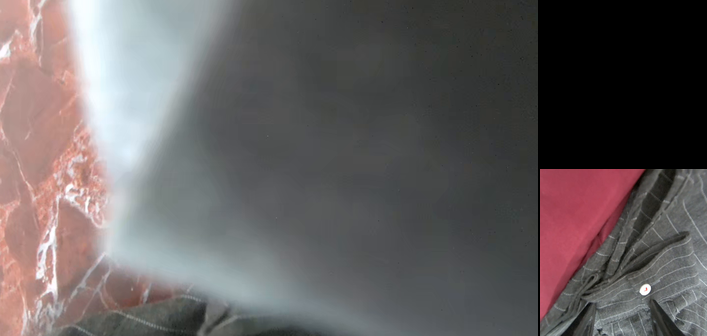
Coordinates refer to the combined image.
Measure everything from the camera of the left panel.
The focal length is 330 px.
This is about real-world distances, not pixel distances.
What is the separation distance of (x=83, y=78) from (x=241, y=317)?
0.13 meters

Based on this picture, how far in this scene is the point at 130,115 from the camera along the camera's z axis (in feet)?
0.45

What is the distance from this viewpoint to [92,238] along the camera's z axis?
0.14 meters

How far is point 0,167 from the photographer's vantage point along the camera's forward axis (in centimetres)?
16.9

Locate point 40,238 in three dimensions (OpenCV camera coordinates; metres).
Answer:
(-0.120, 0.035, 0.154)

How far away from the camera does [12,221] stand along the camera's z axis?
16.3 centimetres

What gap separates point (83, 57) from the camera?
150 mm

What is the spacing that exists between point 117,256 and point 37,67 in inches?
4.40

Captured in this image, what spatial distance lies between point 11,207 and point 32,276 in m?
0.04

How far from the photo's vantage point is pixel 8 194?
165 mm

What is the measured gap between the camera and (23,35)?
0.549 feet

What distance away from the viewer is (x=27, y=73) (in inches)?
6.48

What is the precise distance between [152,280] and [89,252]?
38 millimetres

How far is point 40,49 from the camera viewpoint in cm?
16.2

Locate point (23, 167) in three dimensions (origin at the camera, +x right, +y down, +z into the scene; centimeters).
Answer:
(-13.8, -0.1, 16.2)

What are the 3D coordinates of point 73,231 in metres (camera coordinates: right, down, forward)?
(-0.095, 0.030, 0.147)
